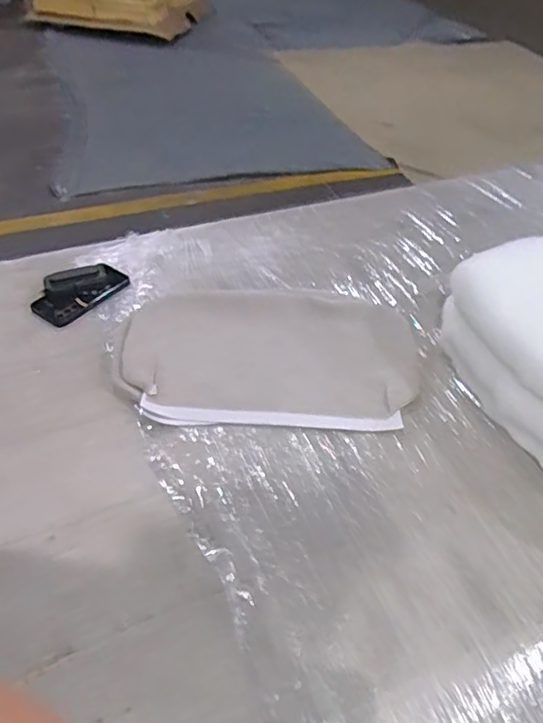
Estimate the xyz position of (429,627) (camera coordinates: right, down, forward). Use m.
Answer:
(0.177, 0.298, 0.637)

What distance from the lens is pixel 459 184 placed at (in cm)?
135.8

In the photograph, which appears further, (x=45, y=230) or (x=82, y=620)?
(x=45, y=230)

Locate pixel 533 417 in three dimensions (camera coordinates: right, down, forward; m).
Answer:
(0.345, 0.073, 0.750)

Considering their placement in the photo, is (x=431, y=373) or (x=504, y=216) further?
(x=504, y=216)

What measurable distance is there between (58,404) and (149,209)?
6.752 ft

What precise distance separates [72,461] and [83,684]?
0.913 ft

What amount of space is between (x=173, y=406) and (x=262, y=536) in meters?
0.24

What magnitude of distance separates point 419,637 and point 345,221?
0.85 metres

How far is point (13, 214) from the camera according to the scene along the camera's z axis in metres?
2.56

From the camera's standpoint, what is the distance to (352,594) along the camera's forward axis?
65.9 cm

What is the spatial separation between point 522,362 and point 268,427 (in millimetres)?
352

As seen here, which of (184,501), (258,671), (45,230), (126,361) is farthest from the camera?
(45,230)

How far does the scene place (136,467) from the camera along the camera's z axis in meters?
0.76

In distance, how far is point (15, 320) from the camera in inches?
36.87

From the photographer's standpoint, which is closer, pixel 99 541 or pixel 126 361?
pixel 99 541

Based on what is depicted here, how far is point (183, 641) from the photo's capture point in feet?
1.99

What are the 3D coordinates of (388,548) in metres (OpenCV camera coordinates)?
(0.145, 0.233, 0.706)

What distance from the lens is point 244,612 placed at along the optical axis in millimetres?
632

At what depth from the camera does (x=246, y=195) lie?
279.3 cm

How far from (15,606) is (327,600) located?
1.142 ft

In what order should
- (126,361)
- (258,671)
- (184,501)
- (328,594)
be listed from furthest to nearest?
(126,361), (184,501), (328,594), (258,671)

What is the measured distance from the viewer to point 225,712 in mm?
574
